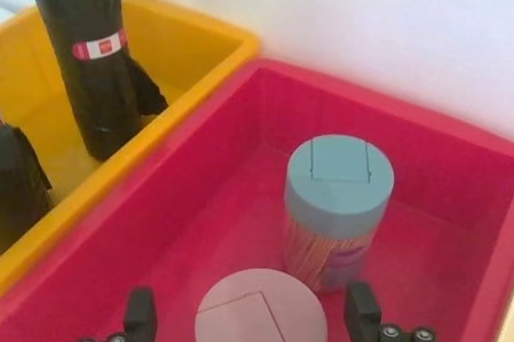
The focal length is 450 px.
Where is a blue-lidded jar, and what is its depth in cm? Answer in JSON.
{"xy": [335, 203], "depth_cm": 19.7}
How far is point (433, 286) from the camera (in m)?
0.257
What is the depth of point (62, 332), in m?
0.222
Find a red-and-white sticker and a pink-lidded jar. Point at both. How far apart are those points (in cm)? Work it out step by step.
Red-and-white sticker: at (87, 47), depth ≈ 25.6 cm
Pink-lidded jar: at (259, 334), depth ≈ 16.2 cm
Gap across the image ≈ 16.7 cm
Depth gap = 25.6 − 16.2 = 9.4 cm
Straight-line distance = √(gap across the image² + depth gap²) = √(16.7² + 9.4²) = 19.2 cm
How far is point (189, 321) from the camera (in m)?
0.253
